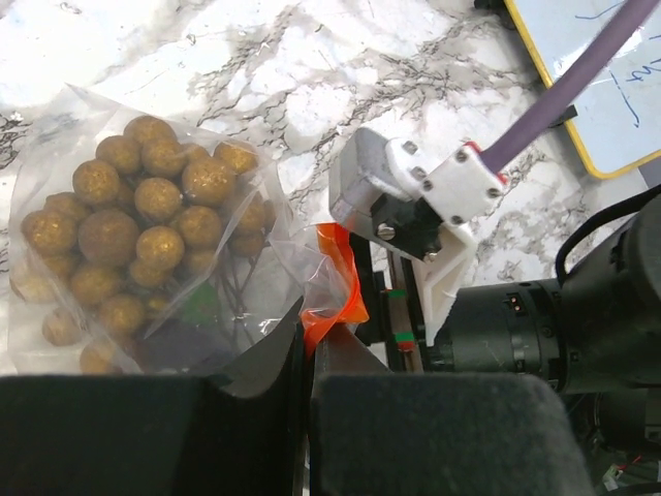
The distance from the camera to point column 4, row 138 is twenty-five centimetres.
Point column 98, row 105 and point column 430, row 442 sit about thirty-one centimetres from each other.
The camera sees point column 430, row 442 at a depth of three centimetres.
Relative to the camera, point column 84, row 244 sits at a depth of twenty-four centimetres.
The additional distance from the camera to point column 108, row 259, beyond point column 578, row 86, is twelve centimetres.
